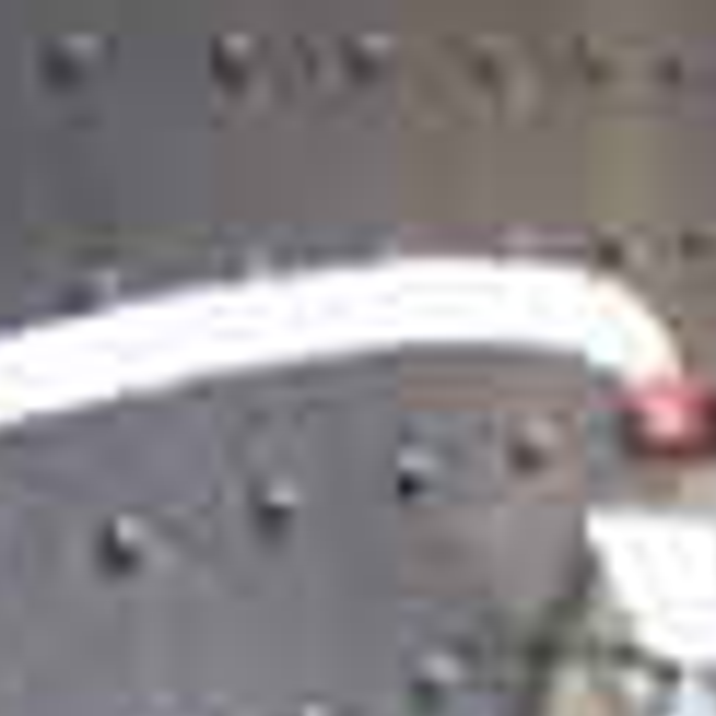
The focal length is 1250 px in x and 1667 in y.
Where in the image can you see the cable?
[181, 358]

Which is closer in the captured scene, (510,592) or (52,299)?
(52,299)

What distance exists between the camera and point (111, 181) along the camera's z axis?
0.545 feet

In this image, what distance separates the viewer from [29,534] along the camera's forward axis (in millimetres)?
156

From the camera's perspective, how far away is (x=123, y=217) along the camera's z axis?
167mm

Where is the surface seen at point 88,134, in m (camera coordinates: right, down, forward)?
(-0.036, -0.023, 0.164)

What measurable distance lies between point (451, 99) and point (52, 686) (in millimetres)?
95

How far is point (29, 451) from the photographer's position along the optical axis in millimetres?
157

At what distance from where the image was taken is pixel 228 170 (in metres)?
0.176

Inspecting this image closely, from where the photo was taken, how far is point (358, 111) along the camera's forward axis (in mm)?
190

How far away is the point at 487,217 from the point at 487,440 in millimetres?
27

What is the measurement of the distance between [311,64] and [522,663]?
8.0 centimetres

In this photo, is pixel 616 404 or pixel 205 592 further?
pixel 616 404

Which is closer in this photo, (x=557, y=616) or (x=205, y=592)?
(x=205, y=592)

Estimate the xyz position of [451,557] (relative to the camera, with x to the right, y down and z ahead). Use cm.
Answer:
(1.5, 2.3, 19.4)

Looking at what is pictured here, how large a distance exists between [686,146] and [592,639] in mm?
76

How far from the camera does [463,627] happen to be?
0.195 m

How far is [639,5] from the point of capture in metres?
0.230
